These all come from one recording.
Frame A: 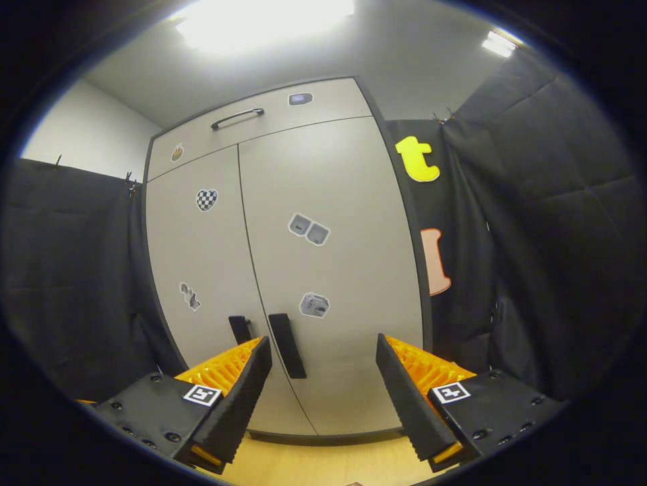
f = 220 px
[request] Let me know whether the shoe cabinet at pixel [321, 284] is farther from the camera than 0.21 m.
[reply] Yes
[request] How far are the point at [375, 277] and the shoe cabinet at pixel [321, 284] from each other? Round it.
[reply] Approx. 0.08 m
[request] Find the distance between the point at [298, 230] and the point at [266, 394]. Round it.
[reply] Approx. 0.38 m
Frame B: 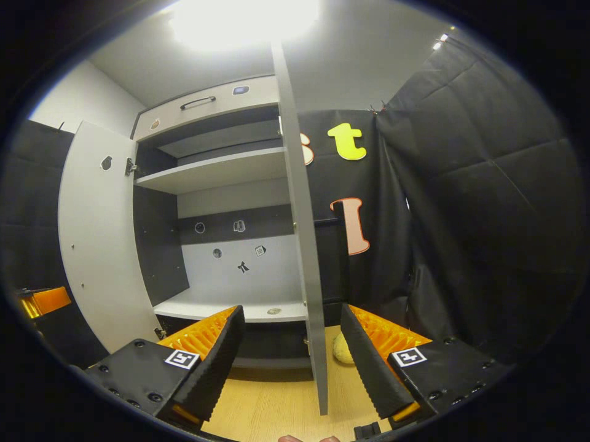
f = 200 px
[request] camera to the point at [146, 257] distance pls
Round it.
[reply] Approx. 0.47 m
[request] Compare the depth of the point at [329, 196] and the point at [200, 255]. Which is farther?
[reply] The point at [329, 196]
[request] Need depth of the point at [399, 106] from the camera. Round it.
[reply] Approx. 0.78 m
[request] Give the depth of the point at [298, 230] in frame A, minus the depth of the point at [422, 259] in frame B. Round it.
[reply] -0.51 m
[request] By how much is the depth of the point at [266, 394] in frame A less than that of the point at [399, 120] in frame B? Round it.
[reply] 0.49 m
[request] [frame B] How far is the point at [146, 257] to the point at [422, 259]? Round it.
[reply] Approx. 1.16 m
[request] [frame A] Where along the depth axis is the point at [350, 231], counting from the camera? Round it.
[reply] Approx. 0.31 m
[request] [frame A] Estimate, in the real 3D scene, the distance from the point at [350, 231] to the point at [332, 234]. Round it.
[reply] Approx. 0.03 m
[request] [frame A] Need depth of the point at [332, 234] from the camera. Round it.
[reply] Approx. 0.32 m
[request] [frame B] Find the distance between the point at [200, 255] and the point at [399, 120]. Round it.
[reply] Approx. 1.19 m
